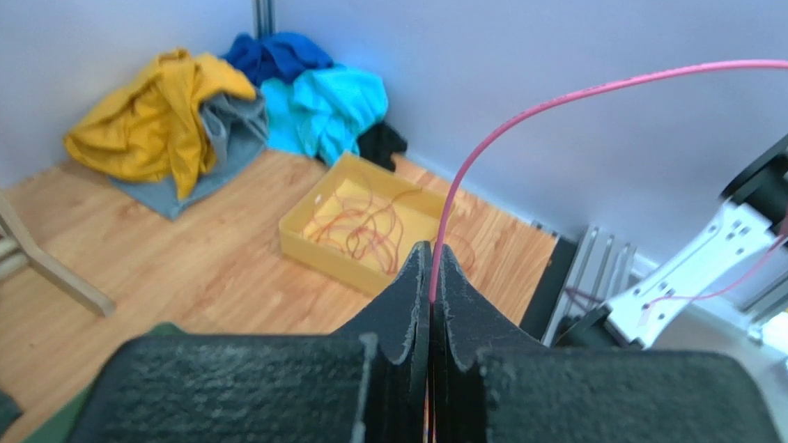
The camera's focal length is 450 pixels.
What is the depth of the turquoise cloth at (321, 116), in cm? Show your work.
Actual span ≈ 21.1 cm
Edge pixels: (269, 123), (386, 108)
Span in pixels = √((386 - 269)² + (123 - 108)²) = 118 px
Distance from the camera = focal length · actual span / span in pixels = 450 · 21.1 / 118 = 80.5 cm
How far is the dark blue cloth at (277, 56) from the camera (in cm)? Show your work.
Actual span ≈ 8.1 cm
Edge pixels: (277, 34), (278, 78)
Span in pixels = √((278 - 277)² + (78 - 34)²) = 44 px
Distance from the camera = focal length · actual span / span in pixels = 450 · 8.1 / 44 = 82.8 cm
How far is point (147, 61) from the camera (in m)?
0.722
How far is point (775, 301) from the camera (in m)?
0.704
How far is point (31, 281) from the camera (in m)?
0.541
